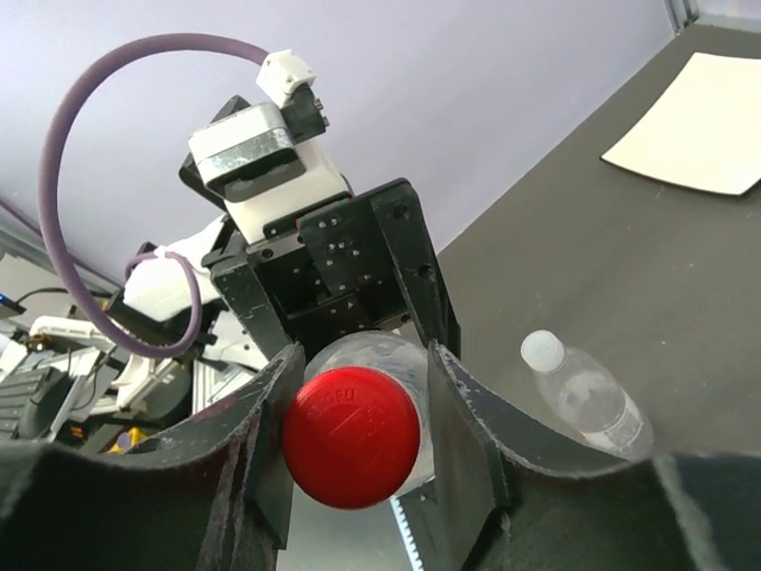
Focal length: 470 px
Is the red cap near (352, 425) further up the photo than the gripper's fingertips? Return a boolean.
False.
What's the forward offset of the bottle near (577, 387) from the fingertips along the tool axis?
11.1 centimetres from the fingertips.
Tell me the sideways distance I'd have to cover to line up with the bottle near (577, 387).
That's 17.3 centimetres right.
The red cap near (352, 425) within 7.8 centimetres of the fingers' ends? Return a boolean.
true
